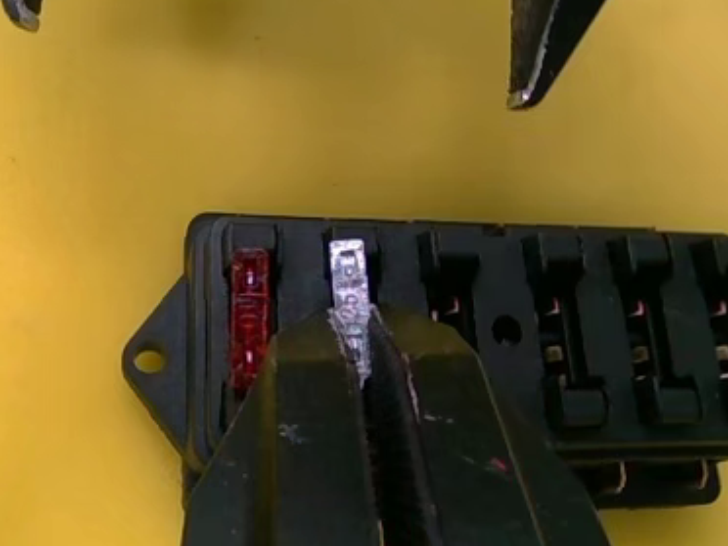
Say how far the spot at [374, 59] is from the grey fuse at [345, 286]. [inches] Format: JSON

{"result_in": 2}

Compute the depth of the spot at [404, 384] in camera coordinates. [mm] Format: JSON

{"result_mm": 77}

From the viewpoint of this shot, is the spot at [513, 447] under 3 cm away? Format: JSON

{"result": false}

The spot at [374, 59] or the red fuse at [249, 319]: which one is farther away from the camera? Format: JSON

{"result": "spot at [374, 59]"}

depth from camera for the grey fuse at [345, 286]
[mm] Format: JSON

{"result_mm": 110}

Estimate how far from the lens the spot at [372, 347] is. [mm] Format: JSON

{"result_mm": 91}

